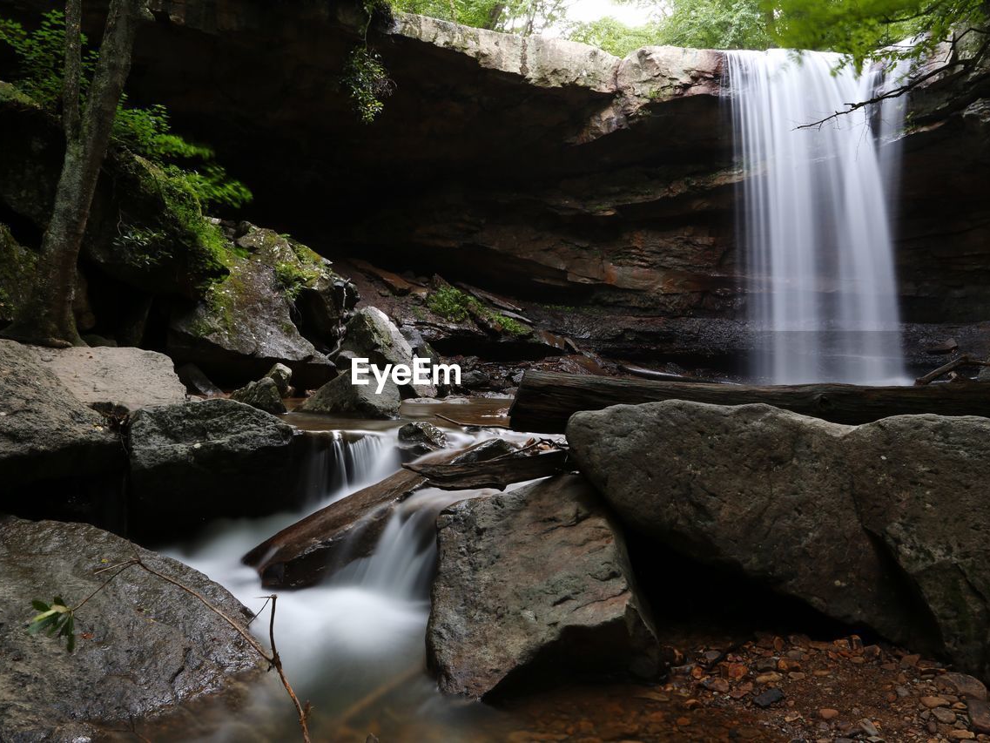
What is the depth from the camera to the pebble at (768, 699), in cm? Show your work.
Opposite edges: (754, 704), (782, 690)
True size parallel to the image plane ≈ 13.2 cm
Size in the image = √((782 - 754)² + (704 - 690)²) = 31 px
Focal length ≈ 600 px
Distance = focal length · true size / size in the image = 600 · 13.2 / 31 = 255.5 cm
